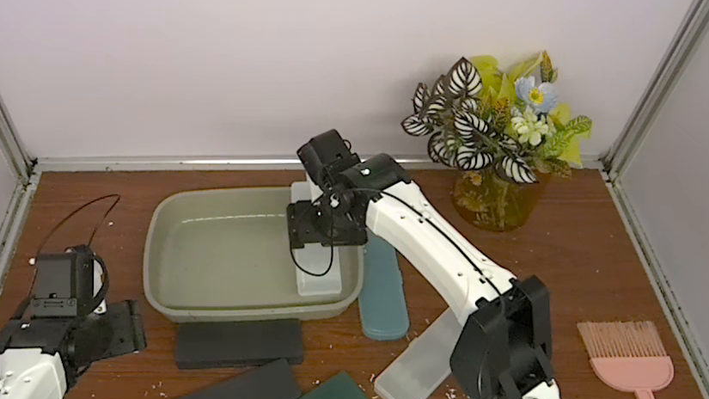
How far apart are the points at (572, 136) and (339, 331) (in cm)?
46.6
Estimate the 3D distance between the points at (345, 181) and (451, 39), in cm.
44.9
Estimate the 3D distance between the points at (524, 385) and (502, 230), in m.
0.493
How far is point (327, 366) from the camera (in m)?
0.965
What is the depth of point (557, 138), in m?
0.939
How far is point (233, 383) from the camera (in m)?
0.931
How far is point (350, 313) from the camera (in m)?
1.012
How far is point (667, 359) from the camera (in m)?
0.961
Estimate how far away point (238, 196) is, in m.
1.181
